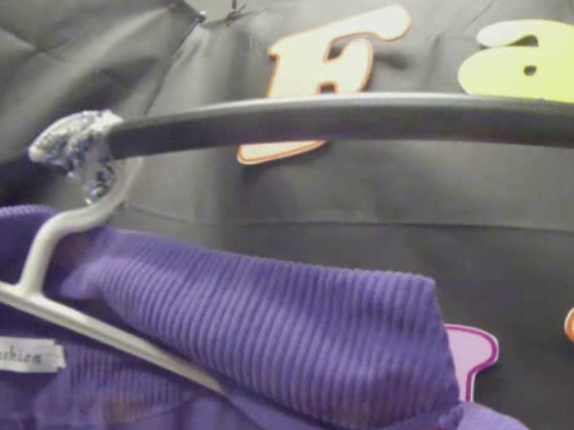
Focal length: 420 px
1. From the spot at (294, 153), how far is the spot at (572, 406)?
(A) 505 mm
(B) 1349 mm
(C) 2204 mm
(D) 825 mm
(A) 505 mm
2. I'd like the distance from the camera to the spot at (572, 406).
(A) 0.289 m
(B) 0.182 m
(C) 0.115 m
(A) 0.289 m
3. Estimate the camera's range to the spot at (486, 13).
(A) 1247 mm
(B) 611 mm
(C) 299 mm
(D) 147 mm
(B) 611 mm
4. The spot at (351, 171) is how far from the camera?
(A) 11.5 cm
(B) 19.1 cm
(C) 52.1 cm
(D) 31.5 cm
(C) 52.1 cm
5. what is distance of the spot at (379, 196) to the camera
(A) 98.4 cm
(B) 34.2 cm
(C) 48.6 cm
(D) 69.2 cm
(C) 48.6 cm
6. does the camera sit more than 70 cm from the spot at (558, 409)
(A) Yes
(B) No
(B) No
